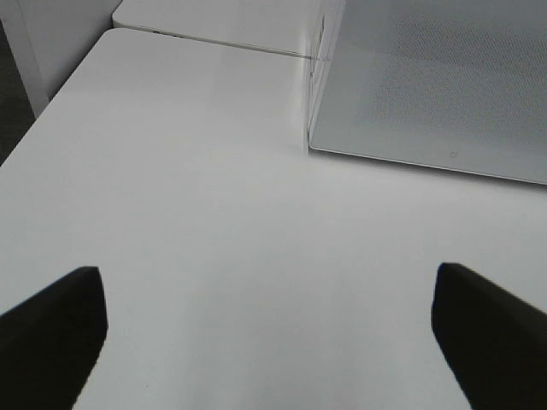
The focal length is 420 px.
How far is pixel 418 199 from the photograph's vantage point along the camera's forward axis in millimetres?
492

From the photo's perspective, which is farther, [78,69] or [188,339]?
[78,69]

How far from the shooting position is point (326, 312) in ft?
1.271

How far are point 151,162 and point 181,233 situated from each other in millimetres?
109

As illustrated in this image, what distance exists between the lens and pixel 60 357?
0.318ft

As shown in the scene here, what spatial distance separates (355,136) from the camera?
49.2 cm

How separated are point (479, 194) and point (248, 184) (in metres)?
0.277

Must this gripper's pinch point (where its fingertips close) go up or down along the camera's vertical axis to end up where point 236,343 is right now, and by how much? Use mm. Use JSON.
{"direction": "down", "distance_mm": 102}

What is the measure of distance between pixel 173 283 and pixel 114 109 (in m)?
0.268

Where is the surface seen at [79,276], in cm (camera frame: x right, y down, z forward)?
(-4.9, 2.3, 10.8)

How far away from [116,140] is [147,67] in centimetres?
16.0

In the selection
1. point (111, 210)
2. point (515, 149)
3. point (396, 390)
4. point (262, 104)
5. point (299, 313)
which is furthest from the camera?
point (262, 104)

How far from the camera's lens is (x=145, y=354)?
0.346 m

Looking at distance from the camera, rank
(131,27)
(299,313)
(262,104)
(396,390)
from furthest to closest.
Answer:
(131,27), (262,104), (299,313), (396,390)

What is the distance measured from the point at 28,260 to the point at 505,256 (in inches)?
18.65

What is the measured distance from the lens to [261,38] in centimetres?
70.3

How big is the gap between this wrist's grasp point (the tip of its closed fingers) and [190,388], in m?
0.254

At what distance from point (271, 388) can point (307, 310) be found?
75 mm

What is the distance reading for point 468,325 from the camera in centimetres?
10.4

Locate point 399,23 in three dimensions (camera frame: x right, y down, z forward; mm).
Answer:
(117, -149, 388)

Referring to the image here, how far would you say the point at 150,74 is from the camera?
23.79 inches

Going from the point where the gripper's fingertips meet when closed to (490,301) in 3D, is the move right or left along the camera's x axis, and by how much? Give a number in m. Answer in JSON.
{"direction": "right", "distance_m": 0.049}

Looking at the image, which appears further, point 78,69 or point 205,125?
point 78,69

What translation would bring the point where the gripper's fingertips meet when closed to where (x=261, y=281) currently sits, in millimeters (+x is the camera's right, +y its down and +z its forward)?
(-10, 59, 281)

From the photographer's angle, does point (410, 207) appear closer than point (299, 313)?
No

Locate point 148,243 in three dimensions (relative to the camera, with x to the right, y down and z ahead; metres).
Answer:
(-0.122, 0.057, 0.416)

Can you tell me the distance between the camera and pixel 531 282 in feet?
1.417
